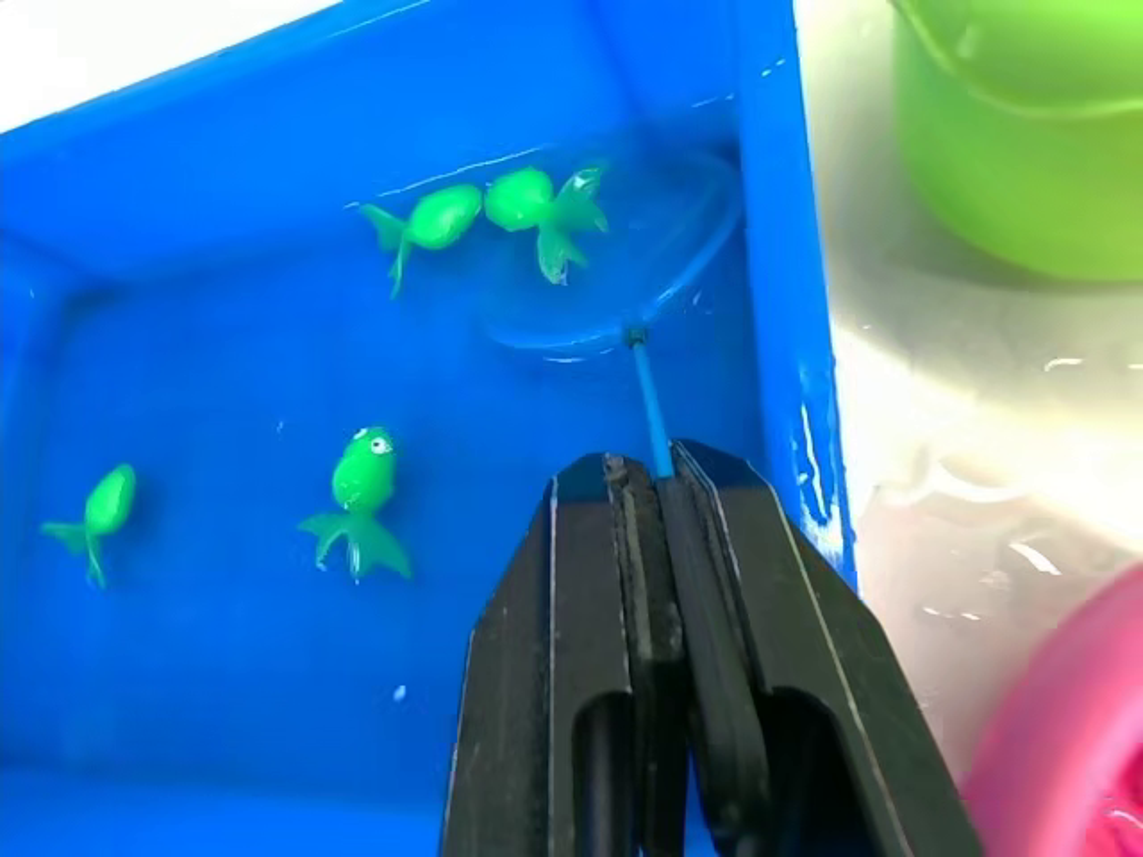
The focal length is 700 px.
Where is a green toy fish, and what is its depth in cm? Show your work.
Position in the image: (363, 474)
Endpoints: (342, 455), (360, 577)
Span in the image = √((360 − 342)² + (577 − 455)²) = 123 px
True span ≈ 3.2 cm
Distance from the camera = focal length × true span / span in the image = 700 × 3.2 / 123 = 18.2 cm
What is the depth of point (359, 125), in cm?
19.3
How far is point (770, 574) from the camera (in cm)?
6.4
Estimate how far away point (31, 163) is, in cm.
21.3
